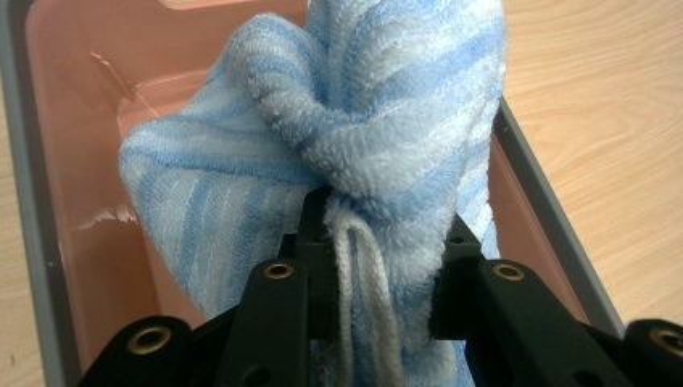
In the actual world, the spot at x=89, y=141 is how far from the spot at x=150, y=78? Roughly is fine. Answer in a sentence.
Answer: In the real scene, the spot at x=89, y=141 and the spot at x=150, y=78 are separated by 7 cm, point to point.
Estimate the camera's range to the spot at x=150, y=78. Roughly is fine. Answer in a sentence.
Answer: From where the picture was taken, the spot at x=150, y=78 is about 22 cm away.
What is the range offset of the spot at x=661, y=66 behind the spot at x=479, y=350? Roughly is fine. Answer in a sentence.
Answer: The additional distance from the camera to the spot at x=661, y=66, beyond the spot at x=479, y=350, is 26 cm.
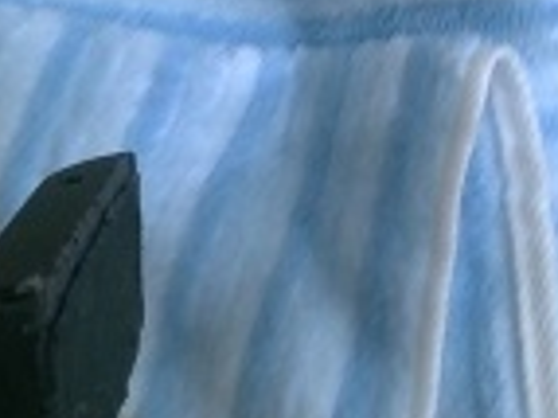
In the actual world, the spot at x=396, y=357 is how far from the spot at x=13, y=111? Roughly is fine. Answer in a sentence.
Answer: In the real scene, the spot at x=396, y=357 and the spot at x=13, y=111 are separated by 8 cm, point to point.
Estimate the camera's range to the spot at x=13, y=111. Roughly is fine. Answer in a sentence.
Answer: From where the picture was taken, the spot at x=13, y=111 is about 15 cm away.
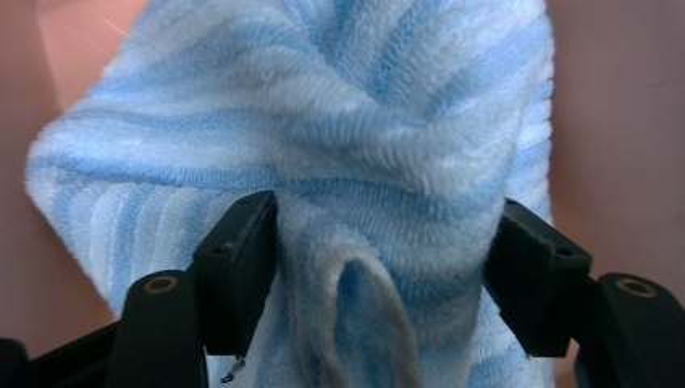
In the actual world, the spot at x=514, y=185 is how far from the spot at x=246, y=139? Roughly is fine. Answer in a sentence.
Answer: In the real scene, the spot at x=514, y=185 and the spot at x=246, y=139 are separated by 8 cm, point to point.
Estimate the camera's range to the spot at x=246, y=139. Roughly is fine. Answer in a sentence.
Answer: From where the picture was taken, the spot at x=246, y=139 is about 10 cm away.
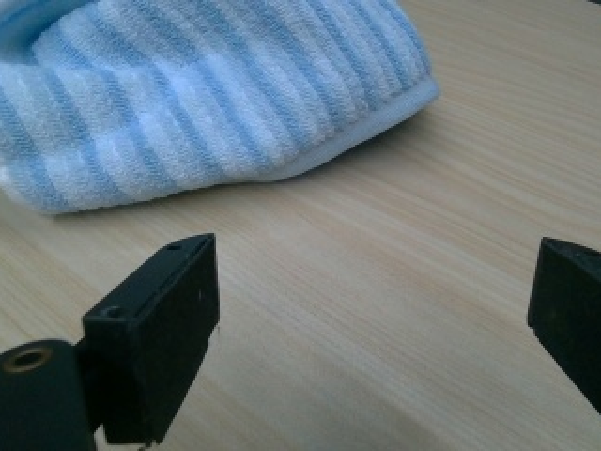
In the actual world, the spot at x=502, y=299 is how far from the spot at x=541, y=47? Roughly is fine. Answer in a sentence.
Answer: In the real scene, the spot at x=502, y=299 and the spot at x=541, y=47 are separated by 25 cm, point to point.
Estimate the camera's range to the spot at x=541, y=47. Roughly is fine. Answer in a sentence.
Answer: From where the picture was taken, the spot at x=541, y=47 is about 31 cm away.
